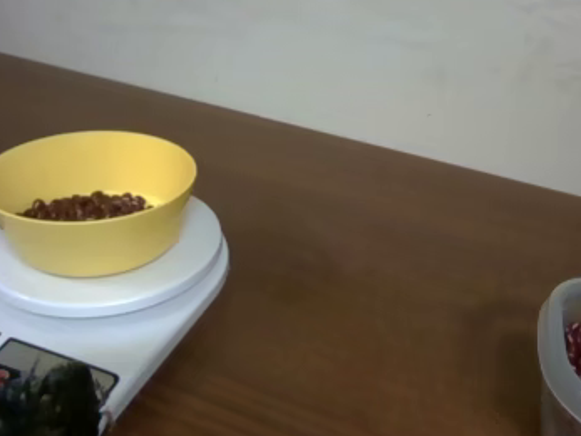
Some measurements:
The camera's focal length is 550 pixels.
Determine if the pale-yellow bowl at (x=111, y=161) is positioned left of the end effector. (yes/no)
Yes
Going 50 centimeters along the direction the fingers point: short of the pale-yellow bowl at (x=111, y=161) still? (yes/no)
No
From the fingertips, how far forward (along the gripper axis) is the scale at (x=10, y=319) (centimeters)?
16.7 centimeters
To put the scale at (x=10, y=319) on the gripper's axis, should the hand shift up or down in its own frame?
Down
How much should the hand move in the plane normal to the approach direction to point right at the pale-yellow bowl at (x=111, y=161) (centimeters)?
Left by 17.6 centimeters, down by 6.4 centimeters
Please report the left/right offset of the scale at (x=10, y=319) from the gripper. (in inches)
Left by 7.6 inches
